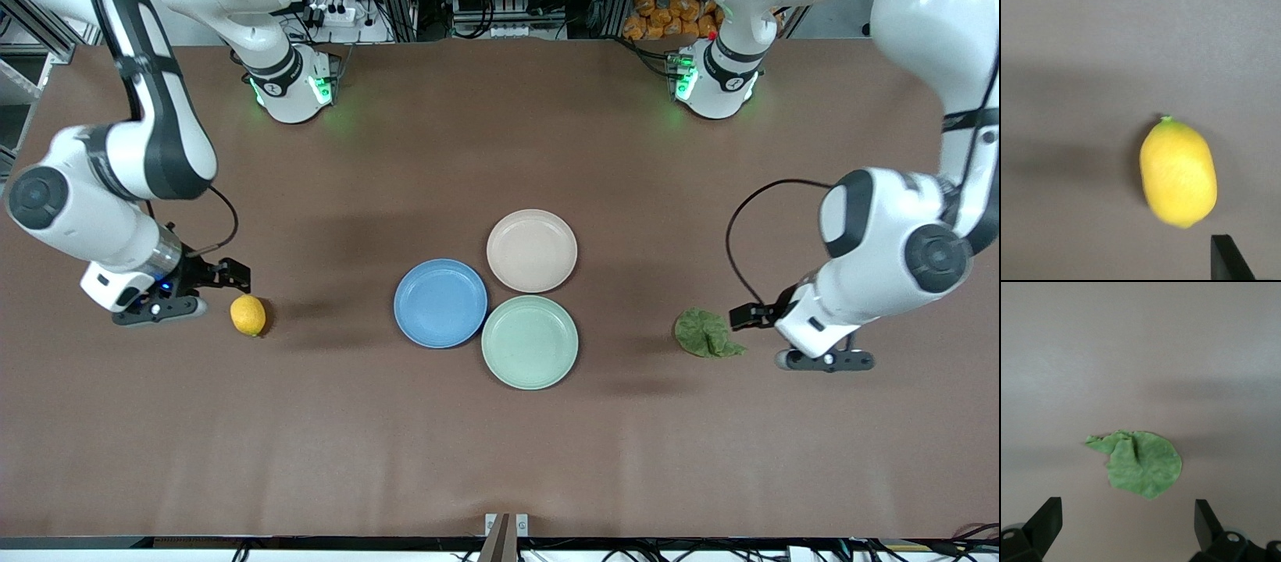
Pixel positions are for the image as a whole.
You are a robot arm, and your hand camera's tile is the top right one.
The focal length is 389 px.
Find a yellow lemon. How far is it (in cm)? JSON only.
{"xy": [1179, 174], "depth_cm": 28.4}
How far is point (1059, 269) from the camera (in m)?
0.358
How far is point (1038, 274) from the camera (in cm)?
35.9
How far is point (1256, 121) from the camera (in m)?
0.333
